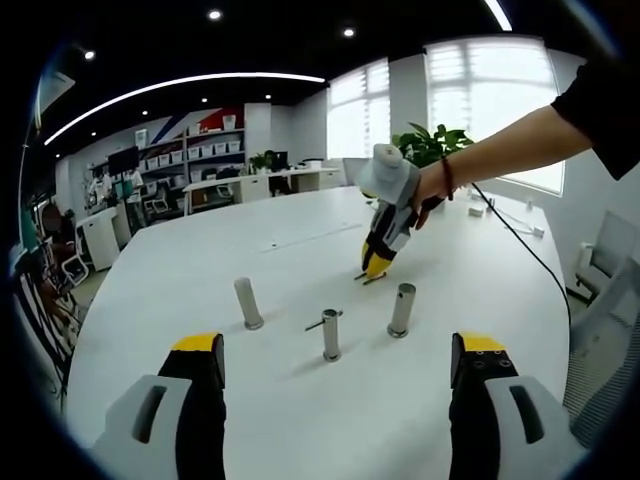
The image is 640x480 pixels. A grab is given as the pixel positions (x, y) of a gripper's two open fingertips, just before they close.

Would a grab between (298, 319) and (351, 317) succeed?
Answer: No

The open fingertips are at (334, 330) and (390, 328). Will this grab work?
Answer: No

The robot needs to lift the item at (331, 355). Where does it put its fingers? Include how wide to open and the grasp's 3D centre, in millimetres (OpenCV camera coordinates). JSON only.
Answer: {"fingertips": [[309, 352], [346, 325]], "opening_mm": 50, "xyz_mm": [-3, 90, 187]}

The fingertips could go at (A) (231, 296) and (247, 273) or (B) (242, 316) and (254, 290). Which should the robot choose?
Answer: B

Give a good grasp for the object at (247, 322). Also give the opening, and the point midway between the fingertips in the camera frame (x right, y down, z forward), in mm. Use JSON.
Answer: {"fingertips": [[240, 316], [254, 290]], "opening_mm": 49, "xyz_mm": [-101, 71, 230]}

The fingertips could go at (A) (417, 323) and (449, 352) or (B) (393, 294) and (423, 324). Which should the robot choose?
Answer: B

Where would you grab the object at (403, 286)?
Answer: [[384, 306], [420, 313]]

